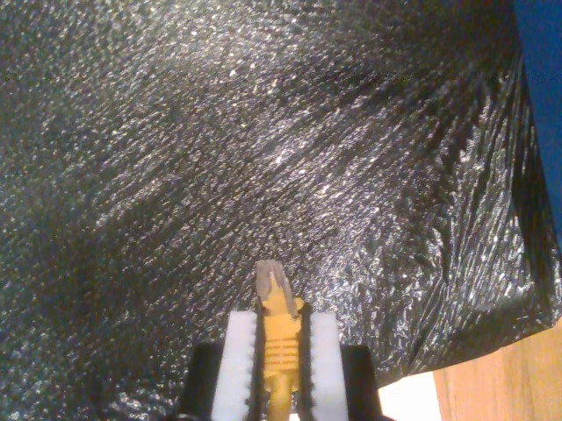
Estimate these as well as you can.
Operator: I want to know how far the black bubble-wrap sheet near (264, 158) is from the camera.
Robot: The black bubble-wrap sheet near (264, 158) lies at roughly 13.7 inches from the camera.
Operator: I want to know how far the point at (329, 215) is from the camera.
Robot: The point at (329, 215) lies at roughly 13.9 inches from the camera.
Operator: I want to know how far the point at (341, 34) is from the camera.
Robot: The point at (341, 34) lies at roughly 13.7 inches from the camera.
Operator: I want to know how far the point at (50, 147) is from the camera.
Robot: The point at (50, 147) lies at roughly 13.2 inches from the camera.
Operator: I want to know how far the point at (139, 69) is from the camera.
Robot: The point at (139, 69) lies at roughly 13.2 inches from the camera.
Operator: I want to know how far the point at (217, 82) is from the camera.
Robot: The point at (217, 82) lies at roughly 13.5 inches from the camera.
